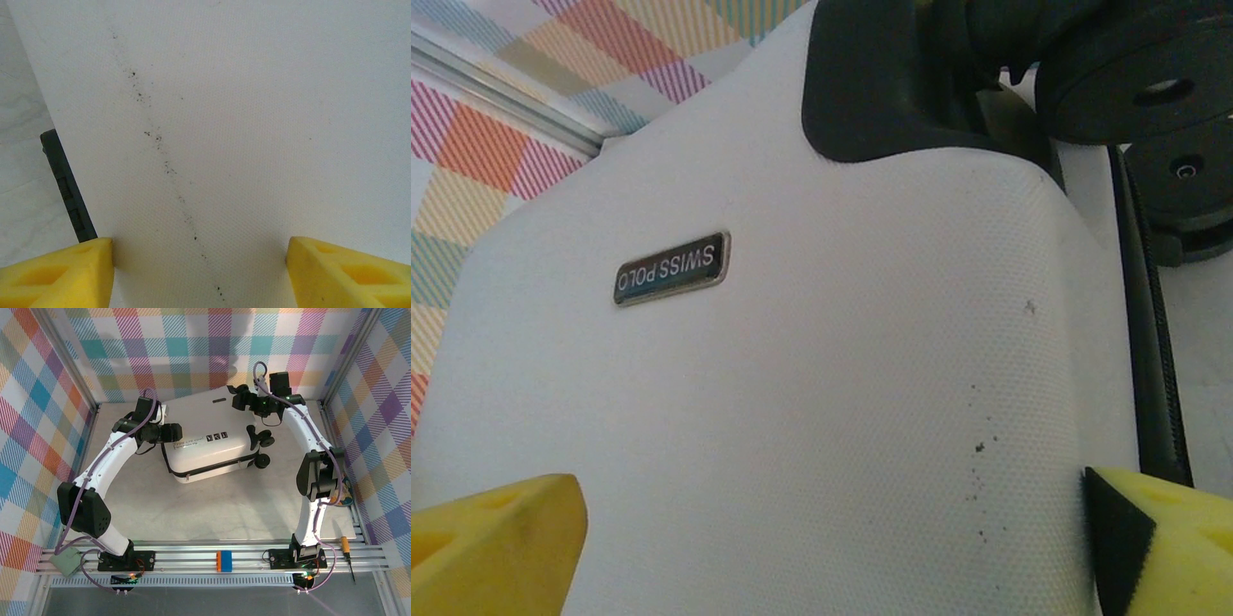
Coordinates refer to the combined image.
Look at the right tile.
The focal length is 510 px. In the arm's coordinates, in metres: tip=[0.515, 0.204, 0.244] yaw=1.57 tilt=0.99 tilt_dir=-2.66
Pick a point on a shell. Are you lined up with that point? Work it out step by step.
Shell: at (798, 412)
Spot straight below the gripper: (856, 500)
Gap right in the image ≈ -0.014 m
Gap up in the image ≈ 0.019 m
Image right, in the arm's axes = (cos(yaw), sin(yaw)) = (cos(1.57), sin(1.57)) = (0.001, 1.000)
Image up, in the arm's axes = (-sin(yaw), cos(yaw)) = (-1.000, 0.001)
Move = gap right × image right + gap up × image up = -0.014 × (0.001, 1.000) + 0.019 × (-1.000, 0.001) = (-0.019, -0.014) m
New position = tip + move = (0.515, 0.204) + (-0.019, -0.014) = (0.496, 0.190) m
Length of the move = √((-0.019)² + (-0.014)²) = 0.024 m
Lined up (within 0.02 m)? 0.024 ≥ 0.02, so no
